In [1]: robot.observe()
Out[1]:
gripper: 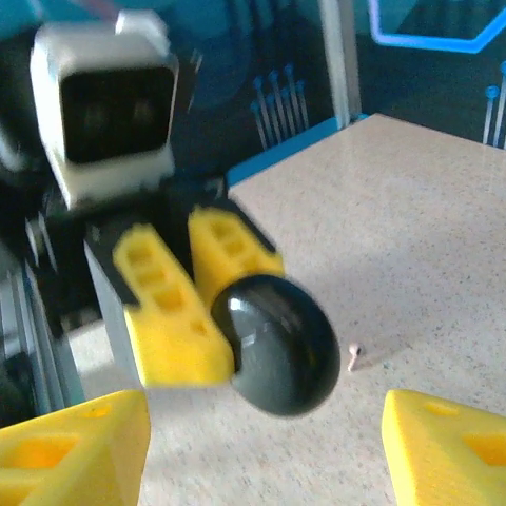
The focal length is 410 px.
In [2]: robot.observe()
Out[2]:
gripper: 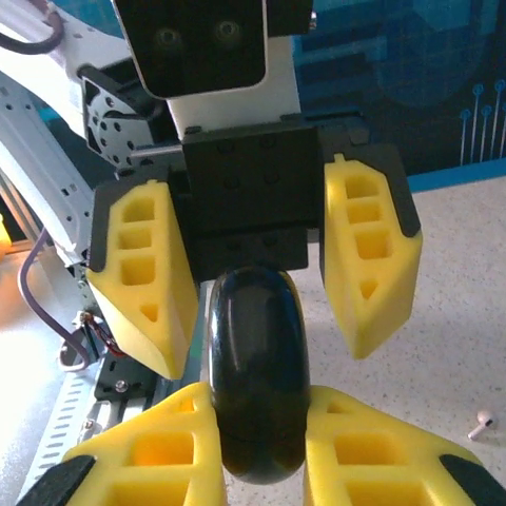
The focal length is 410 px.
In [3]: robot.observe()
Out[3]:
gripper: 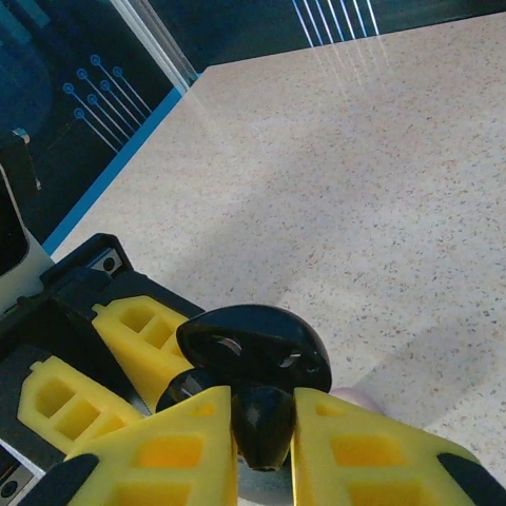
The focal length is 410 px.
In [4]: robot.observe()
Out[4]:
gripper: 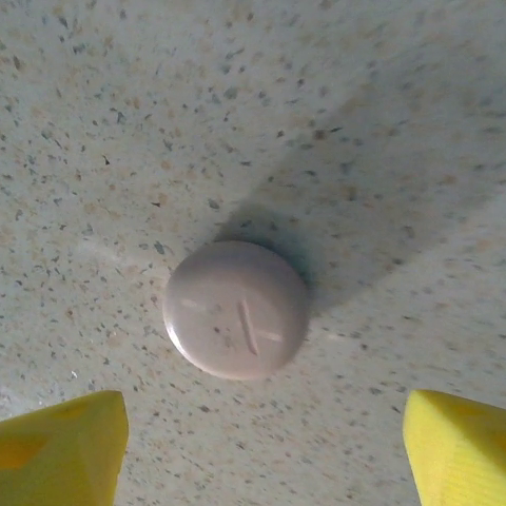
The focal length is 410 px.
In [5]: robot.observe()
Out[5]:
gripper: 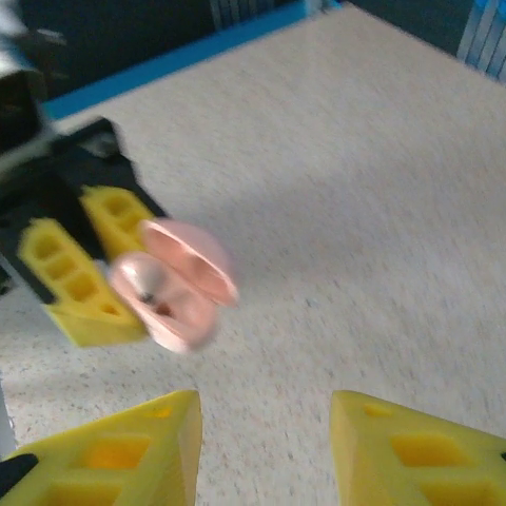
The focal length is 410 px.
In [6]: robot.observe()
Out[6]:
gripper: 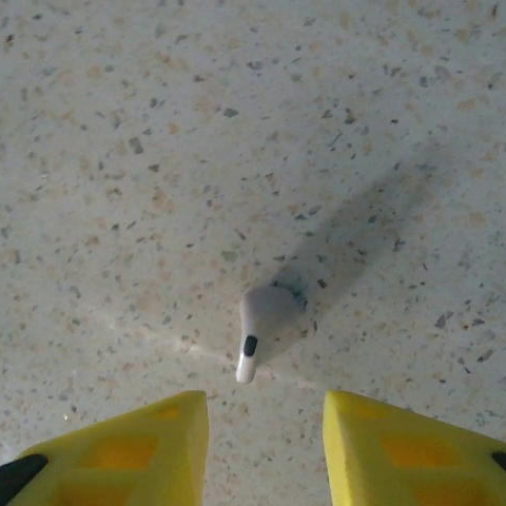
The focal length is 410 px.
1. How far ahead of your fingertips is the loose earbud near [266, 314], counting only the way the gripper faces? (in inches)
1.0 inches.
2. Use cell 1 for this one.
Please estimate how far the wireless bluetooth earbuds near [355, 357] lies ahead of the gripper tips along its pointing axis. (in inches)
Close to 10.3 inches.
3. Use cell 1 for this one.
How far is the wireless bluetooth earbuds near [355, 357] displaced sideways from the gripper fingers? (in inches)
Best guess: 3.7 inches right.
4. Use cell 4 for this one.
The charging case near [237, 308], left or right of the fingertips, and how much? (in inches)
About 0.3 inches left, I think.
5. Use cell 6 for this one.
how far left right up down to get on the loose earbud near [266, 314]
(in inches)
You'd go 0.0 inches right and 0.3 inches up.
